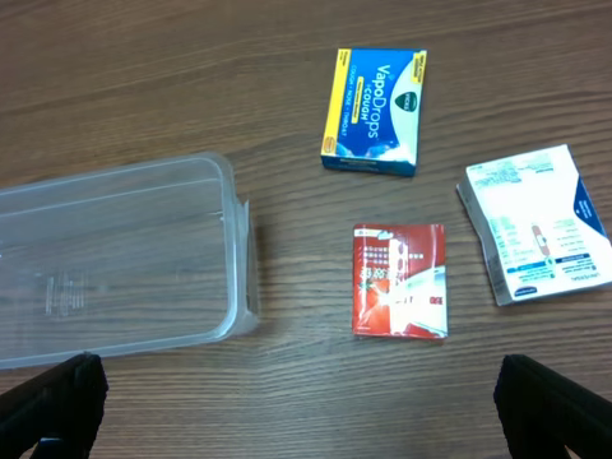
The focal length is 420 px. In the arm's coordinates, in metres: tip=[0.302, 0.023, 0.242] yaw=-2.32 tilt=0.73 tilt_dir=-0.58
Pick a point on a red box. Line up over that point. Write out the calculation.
Red box: at (402, 281)
Where the gripper would land: (342, 357)
Error right in the picture ≈ 0.048 m
Error up in the picture ≈ 0.057 m
Picture right, in the arm's axes = (cos(yaw), sin(yaw)) = (cos(-2.32), sin(-2.32)) = (-0.681, -0.732)
Picture up, in the arm's axes = (-sin(yaw), cos(yaw)) = (0.732, -0.681)
Move = error right × picture right + error up × picture up = 0.048 × (-0.681, -0.732) + 0.057 × (0.732, -0.681) = (0.009, -0.074) m
New position = tip + move = (0.302, 0.023) + (0.009, -0.074) = (0.311, -0.051) m
Length of the move = √(0.009² + (-0.074)²) = 0.075 m
Already lined up (within 0.02 m)? 0.075 ≥ 0.02, so no
